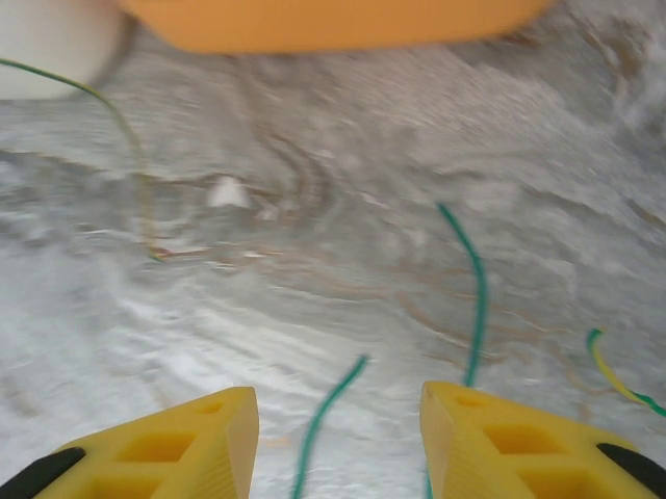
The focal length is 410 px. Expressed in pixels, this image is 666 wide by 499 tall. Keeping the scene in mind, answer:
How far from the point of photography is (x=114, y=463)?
0.062 m

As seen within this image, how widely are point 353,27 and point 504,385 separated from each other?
169mm

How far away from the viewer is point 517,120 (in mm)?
186

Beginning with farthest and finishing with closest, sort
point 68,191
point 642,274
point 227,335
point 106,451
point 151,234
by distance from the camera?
point 68,191 > point 151,234 > point 227,335 > point 642,274 > point 106,451

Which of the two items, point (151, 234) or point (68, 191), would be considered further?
point (68, 191)

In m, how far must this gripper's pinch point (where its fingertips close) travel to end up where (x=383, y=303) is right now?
0.097

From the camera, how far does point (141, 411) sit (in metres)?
0.208

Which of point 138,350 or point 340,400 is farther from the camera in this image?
point 138,350

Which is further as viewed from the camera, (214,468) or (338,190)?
(338,190)

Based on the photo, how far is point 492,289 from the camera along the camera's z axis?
17.6 centimetres

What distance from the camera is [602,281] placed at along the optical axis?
0.166 m

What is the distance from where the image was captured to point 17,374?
233 mm

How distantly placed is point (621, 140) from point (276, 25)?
0.161 m

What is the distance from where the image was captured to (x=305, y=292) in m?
0.198

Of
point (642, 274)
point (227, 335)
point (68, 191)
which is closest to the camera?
point (642, 274)

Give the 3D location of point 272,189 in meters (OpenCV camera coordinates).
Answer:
(-0.033, -0.031, 0.212)

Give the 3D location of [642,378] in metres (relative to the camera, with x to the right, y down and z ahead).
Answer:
(0.120, 0.050, 0.156)

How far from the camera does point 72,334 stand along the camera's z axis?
0.228m

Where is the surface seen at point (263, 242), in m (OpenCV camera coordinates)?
(-0.036, -0.004, 0.208)

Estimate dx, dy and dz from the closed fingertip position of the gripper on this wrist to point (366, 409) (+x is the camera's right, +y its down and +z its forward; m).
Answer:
(0.013, 0.035, 0.087)

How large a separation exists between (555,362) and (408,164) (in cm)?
10.7

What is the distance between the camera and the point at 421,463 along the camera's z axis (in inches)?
6.71

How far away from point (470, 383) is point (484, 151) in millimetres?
104

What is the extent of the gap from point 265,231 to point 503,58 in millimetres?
143

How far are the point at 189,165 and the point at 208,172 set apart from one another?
13mm

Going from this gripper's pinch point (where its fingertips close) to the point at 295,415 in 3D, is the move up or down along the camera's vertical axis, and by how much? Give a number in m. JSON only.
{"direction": "down", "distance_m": 0.041}

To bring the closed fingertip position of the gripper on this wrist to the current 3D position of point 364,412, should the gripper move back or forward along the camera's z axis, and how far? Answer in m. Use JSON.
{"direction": "forward", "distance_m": 0.087}
